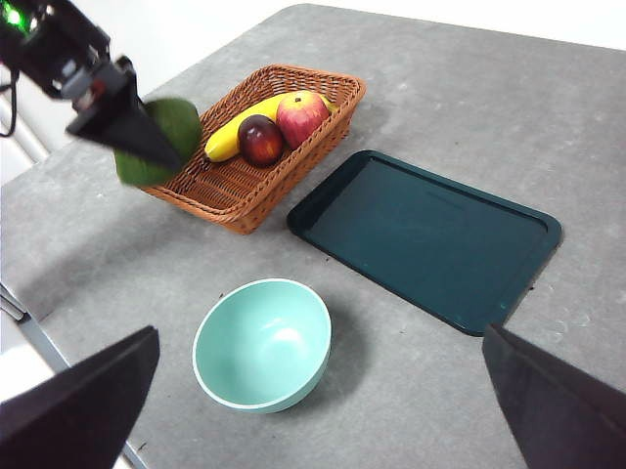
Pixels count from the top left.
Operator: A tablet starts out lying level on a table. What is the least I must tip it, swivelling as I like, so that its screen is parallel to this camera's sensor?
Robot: 43 degrees
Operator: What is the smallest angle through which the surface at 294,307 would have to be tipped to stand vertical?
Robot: 27 degrees
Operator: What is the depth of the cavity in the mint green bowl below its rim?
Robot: 5.2 cm
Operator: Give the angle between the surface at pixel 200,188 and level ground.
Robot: 2 degrees
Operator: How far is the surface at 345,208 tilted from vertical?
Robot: 89 degrees
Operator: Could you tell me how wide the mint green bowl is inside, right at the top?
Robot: 11.6 cm
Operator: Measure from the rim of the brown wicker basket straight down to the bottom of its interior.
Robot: 5.6 cm
